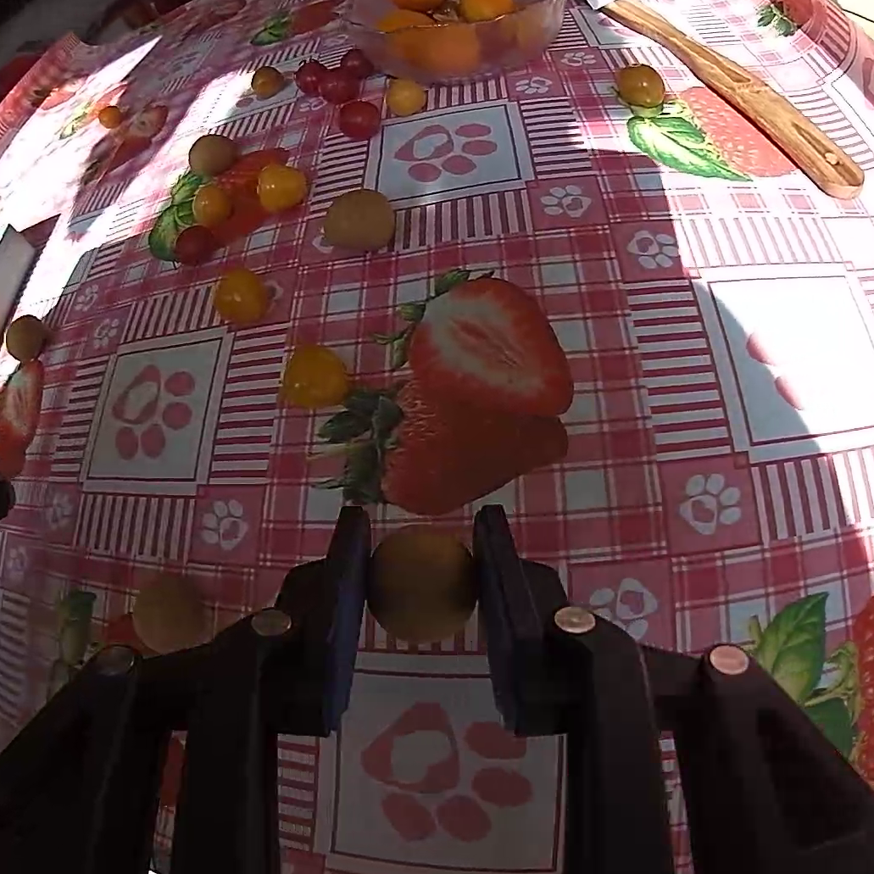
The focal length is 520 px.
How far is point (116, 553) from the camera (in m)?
0.17
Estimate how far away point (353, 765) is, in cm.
12.2
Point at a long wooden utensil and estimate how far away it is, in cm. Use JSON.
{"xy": [829, 167], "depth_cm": 15.9}
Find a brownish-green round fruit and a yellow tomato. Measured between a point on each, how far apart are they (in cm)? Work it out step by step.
Brownish-green round fruit: pixel (424, 584), depth ≈ 10.4 cm
Yellow tomato: pixel (315, 374), depth ≈ 16.6 cm
Gap across the image ≈ 5.7 cm
Depth gap = 16.6 − 10.4 = 6.2 cm
Total distance = √(gap across the image² + depth gap²) = √(5.7² + 6.2²) = 8.4 cm
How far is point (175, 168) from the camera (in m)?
0.29
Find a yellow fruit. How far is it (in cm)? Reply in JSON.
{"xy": [283, 186], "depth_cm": 21.5}
